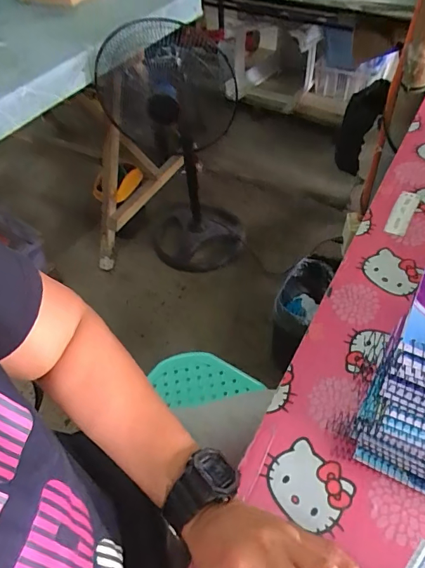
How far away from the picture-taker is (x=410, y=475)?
40.9 cm

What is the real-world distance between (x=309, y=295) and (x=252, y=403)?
82.9cm

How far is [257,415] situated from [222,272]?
1.204 metres

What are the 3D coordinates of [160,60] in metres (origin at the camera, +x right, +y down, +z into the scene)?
(-0.159, -0.688, 1.283)

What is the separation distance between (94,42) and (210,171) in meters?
1.006

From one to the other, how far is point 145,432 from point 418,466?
26.1 centimetres

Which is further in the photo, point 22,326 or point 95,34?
point 95,34

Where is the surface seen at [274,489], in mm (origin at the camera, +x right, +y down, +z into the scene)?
(64, 210, 426)

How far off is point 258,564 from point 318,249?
116.7 cm

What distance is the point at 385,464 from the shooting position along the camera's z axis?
0.420 metres

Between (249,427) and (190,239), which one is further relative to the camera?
(190,239)

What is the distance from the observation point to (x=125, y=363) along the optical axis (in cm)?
36.7

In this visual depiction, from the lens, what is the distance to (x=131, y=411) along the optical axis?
1.095 ft

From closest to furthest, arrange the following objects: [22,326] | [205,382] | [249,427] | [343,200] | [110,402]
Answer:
1. [22,326]
2. [110,402]
3. [249,427]
4. [205,382]
5. [343,200]

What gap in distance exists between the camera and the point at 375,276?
591 mm

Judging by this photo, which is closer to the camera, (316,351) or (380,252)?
(316,351)

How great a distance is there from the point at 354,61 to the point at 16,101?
1755 mm

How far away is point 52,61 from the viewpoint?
3.479 ft

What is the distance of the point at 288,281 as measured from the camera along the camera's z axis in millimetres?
1340

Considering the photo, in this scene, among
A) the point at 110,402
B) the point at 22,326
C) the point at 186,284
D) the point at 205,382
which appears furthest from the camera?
the point at 186,284

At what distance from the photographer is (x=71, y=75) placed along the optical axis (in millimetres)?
1222

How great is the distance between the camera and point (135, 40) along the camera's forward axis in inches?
50.49

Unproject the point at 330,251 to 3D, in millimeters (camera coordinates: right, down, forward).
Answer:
(372, -103, 1318)
